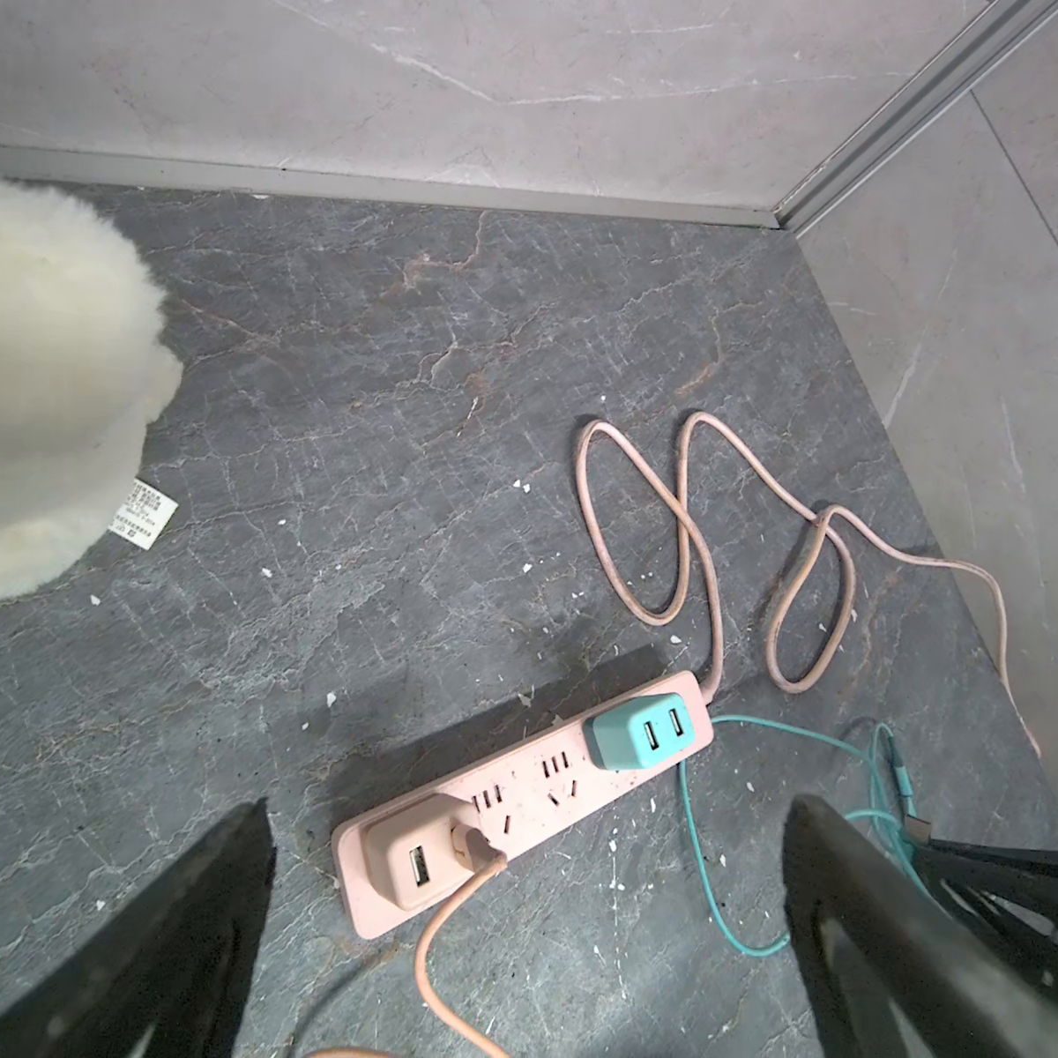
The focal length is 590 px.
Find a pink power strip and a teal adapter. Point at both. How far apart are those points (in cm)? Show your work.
Pink power strip: at (538, 787), depth ≈ 30.6 cm
Teal adapter: at (637, 733), depth ≈ 29.3 cm
Difference across the image ≈ 5.8 cm
Depth difference = 30.6 − 29.3 = 1.3 cm
Straight-line distance = √(difference across the image² + depth difference²) = √(5.8² + 1.3²) = 5.9 cm
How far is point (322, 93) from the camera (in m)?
0.366
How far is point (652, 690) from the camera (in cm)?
35.7
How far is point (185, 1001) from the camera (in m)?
0.073
